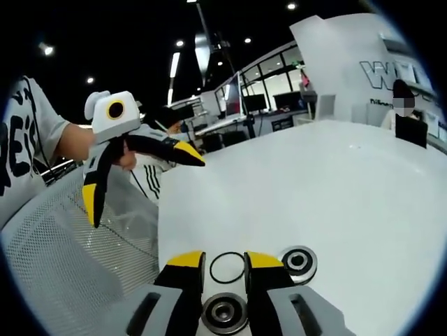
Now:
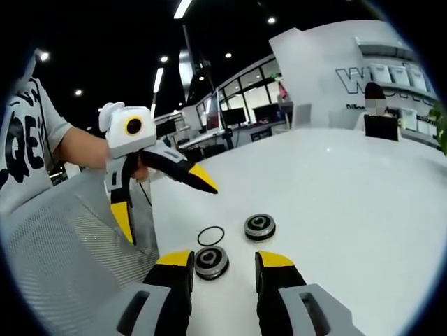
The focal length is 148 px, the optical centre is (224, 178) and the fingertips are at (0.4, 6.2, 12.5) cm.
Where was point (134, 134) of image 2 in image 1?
[116, 118]
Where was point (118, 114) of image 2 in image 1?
[100, 100]
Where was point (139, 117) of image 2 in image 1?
[120, 100]
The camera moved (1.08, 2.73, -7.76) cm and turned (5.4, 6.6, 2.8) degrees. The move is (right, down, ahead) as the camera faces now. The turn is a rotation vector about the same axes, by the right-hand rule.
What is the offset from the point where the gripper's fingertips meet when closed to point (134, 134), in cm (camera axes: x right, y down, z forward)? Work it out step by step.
In image 1: (116, 118)
Lens distortion: too large to triangulate
Depth ≈ 17.5 cm
Right of the camera ≈ -12.8 cm
Down from the camera ≈ -6.2 cm
From the fingertips = (right, down, depth) - fingertips = (-12.8, -6.2, 17.5) - (0.4, 6.2, 12.5) = (-13.2, -12.4, 5.0) cm
Between the fingers? no
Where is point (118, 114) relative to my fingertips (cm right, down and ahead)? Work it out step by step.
In image 1: (100, 100)
Lens distortion: too large to triangulate
Depth ≈ 15.2 cm
Right of the camera ≈ -14.7 cm
Down from the camera ≈ -8.9 cm
From the fingertips = (right, down, depth) - fingertips = (-14.7, -8.9, 15.2) - (0.4, 6.2, 12.5) = (-15.1, -15.1, 2.7) cm
Between the fingers? no
